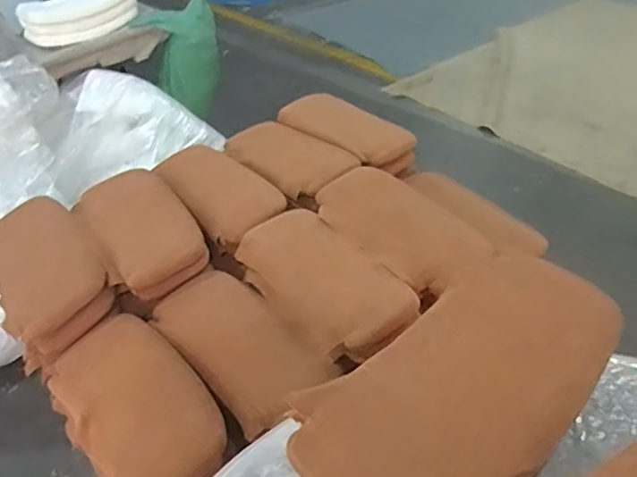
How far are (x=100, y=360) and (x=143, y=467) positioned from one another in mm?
288

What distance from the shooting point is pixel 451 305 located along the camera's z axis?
78.2 cm

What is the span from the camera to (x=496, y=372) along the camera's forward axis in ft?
2.274

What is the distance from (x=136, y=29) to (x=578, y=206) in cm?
193.1

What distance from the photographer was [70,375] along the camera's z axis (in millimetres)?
1250

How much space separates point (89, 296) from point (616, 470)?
1.082 m

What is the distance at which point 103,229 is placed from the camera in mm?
1450

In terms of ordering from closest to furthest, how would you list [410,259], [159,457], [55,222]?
[159,457], [410,259], [55,222]

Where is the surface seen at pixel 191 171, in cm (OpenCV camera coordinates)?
(-35.2, -18.4, 162.4)

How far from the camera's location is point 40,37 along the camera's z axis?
2.522m

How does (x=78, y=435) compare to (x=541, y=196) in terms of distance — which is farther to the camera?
(x=541, y=196)

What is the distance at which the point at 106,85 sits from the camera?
229.0 centimetres

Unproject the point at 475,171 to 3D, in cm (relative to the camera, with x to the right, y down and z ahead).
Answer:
(66.1, -28.1, 247.4)

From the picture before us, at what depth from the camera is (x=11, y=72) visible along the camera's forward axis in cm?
225.1

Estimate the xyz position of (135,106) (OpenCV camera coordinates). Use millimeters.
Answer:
(-707, -510, 2272)

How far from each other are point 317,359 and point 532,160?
1.490m

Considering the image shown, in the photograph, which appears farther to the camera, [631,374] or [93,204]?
[93,204]

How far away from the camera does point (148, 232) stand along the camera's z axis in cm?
145.0

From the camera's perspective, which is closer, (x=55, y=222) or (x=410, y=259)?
(x=410, y=259)

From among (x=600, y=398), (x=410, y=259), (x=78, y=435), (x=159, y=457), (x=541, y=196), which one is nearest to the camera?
(x=600, y=398)

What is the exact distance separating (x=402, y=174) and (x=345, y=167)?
7.26 inches

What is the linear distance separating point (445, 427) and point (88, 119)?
1.969 metres

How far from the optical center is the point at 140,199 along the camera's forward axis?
5.071ft
